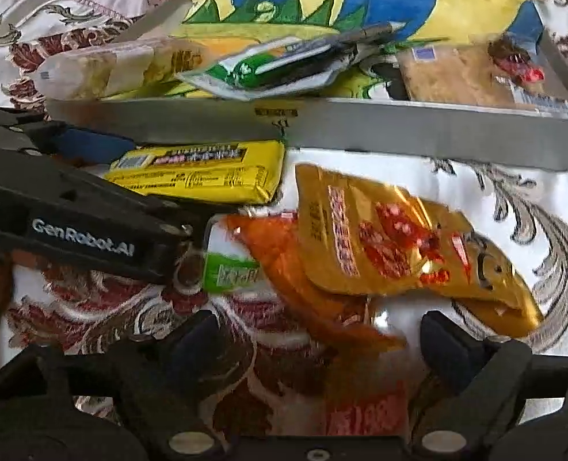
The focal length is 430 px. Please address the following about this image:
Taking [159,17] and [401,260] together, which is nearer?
[401,260]

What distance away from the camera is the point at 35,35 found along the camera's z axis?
0.361m

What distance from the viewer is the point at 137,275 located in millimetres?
139

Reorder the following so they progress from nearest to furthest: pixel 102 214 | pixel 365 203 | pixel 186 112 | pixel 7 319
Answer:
pixel 102 214 → pixel 365 203 → pixel 7 319 → pixel 186 112

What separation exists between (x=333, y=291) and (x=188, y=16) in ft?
1.335

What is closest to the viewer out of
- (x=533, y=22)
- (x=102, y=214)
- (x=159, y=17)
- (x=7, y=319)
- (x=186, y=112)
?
(x=102, y=214)

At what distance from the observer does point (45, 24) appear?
1.228 feet

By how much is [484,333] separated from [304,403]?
7.4 centimetres

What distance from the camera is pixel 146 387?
7.5cm

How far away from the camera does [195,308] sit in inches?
7.25

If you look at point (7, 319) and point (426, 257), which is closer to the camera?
point (426, 257)

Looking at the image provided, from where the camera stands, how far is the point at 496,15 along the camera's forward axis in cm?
31.9

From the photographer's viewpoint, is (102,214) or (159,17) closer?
(102,214)

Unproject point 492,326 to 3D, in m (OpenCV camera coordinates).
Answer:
(0.081, 0.038, 0.152)

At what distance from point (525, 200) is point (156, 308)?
0.604 feet

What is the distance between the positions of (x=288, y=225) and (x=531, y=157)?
0.141m

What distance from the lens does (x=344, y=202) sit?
0.504 ft

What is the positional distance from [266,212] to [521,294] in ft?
0.385

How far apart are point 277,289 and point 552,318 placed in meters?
0.112

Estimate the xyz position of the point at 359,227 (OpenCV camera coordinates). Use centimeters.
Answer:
(2.6, -0.1, 14.8)

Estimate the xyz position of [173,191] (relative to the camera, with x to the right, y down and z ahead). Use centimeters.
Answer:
(-5.3, -1.9, 20.1)

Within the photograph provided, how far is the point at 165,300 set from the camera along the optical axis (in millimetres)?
186

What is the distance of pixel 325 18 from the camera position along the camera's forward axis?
377mm
